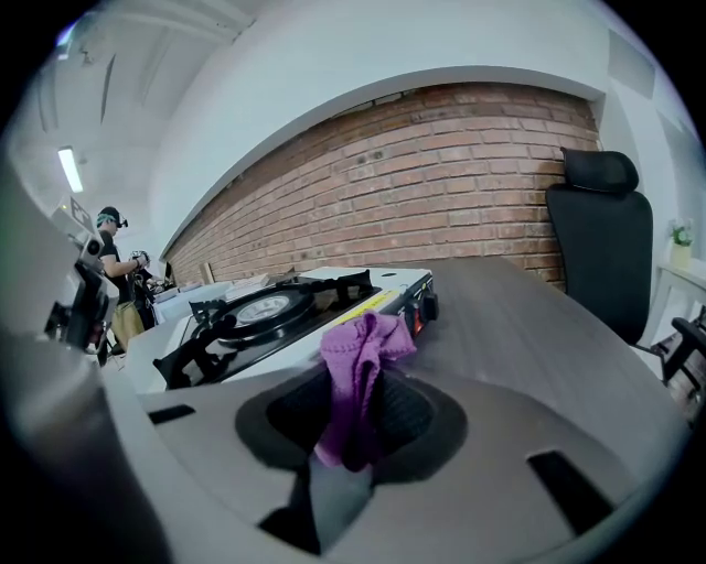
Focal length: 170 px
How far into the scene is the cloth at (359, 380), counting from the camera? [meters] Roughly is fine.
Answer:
0.09 m
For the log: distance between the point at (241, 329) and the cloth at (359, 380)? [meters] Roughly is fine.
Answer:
0.12 m
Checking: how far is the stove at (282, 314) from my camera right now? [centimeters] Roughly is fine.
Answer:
15 cm
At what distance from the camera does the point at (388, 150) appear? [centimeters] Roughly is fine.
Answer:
55 cm
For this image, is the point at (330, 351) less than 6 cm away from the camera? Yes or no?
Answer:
No
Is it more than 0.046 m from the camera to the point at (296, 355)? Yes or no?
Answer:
Yes
